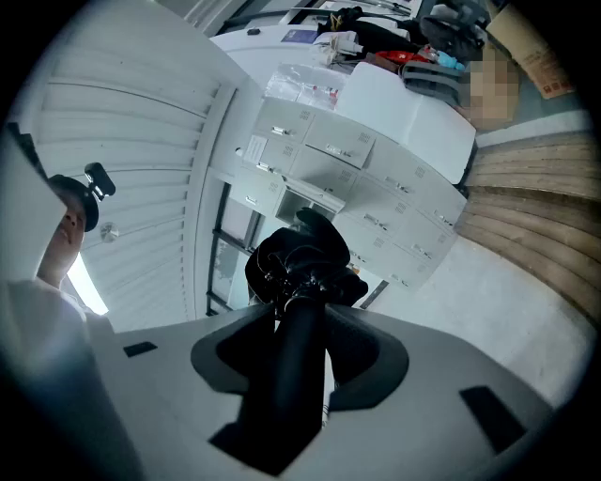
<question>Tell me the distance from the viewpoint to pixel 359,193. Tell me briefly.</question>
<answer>Depth: 0.920 m.</answer>
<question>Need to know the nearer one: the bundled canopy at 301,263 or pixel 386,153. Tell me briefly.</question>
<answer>The bundled canopy at 301,263, I think.</answer>
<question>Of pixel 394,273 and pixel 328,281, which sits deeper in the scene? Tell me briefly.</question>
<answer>Pixel 394,273, I'd say.</answer>
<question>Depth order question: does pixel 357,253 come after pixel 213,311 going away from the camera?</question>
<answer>No.</answer>
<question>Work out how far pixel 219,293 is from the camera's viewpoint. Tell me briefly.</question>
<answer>2.947 m.</answer>
